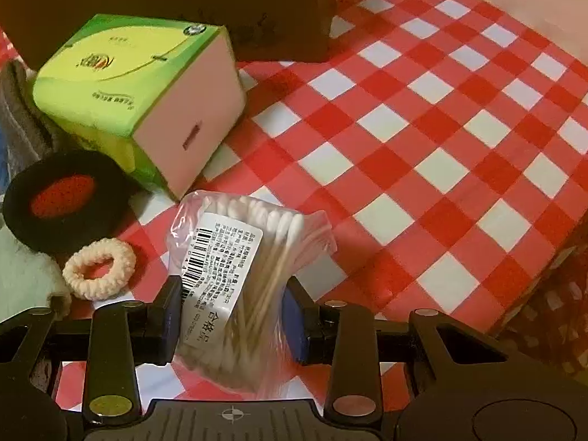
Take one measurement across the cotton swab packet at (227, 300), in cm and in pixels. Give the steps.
Physical size ~ 6.8 cm
Opposite edges: (199, 372), (267, 202)
Size in the image = sqrt((267 - 199)**2 + (372 - 202)**2) = 183 px
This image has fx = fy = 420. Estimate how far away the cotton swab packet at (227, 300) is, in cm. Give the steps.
Distance = focal length * physical size / size in the image = 420 * 6.8 / 183 = 15.6 cm
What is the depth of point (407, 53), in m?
0.314
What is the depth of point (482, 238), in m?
0.213
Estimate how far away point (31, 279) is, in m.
0.242
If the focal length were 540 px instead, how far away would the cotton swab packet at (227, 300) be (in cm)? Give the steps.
Distance = focal length * physical size / size in the image = 540 * 6.8 / 183 = 20.1 cm
